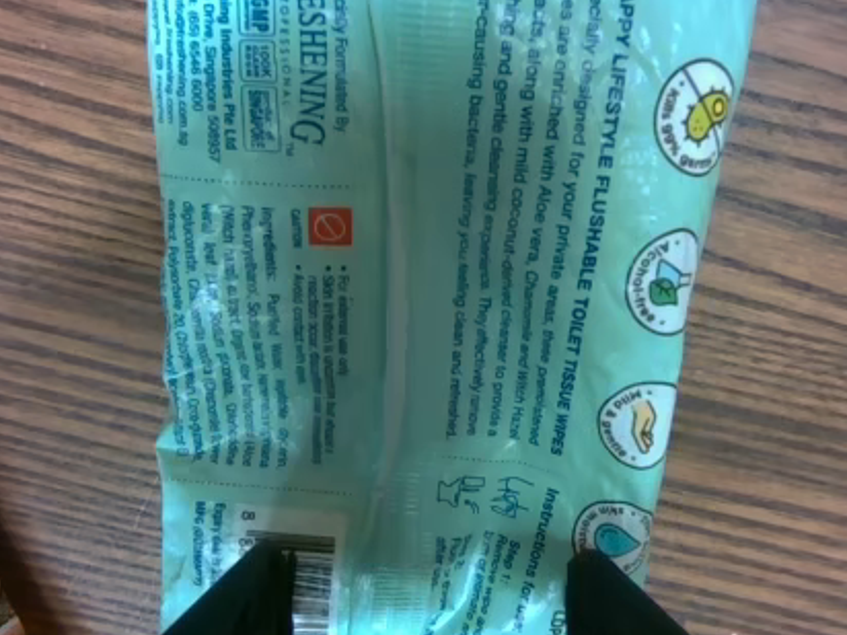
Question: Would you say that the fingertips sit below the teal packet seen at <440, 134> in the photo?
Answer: Yes

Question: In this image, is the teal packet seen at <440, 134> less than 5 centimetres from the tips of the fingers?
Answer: No

